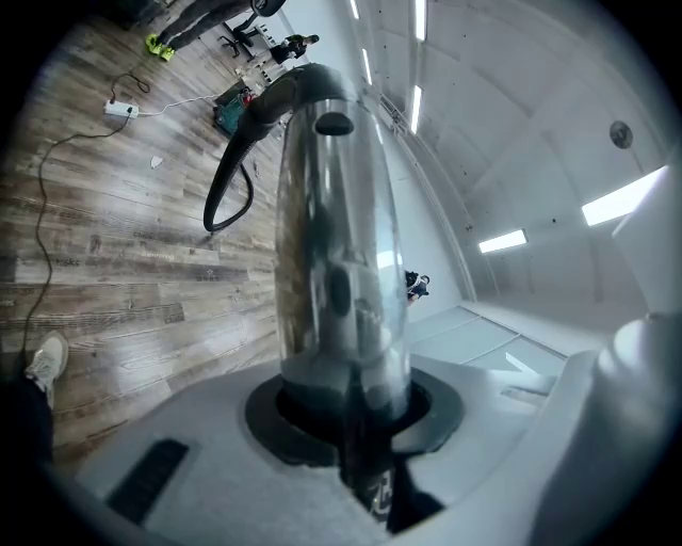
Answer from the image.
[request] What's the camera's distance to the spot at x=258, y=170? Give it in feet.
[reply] Around 5.2 feet
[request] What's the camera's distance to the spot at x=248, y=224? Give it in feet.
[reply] Around 4.0 feet
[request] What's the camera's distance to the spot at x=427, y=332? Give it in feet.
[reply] Around 9.6 feet
